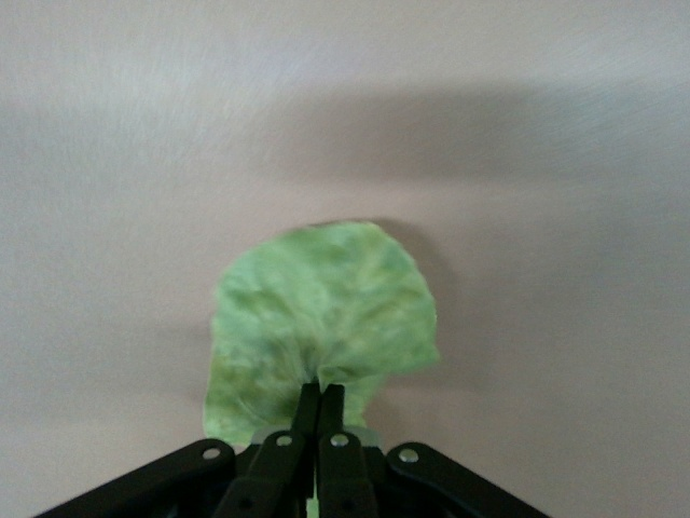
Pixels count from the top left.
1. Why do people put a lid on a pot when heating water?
A lid traps the heat, so the water boils faster.
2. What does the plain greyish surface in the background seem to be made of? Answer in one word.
Metal
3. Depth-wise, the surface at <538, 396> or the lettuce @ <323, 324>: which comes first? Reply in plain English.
The closer one is the lettuce @ <323, 324>.
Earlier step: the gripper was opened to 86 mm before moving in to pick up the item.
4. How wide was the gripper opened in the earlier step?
The gripper was opened to 86 mm.
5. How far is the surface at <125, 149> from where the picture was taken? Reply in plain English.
Estimated at 16.0 centimetres.
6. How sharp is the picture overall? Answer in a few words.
Soft and slightly blurry.
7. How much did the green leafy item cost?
I can't tell its price from the photo.
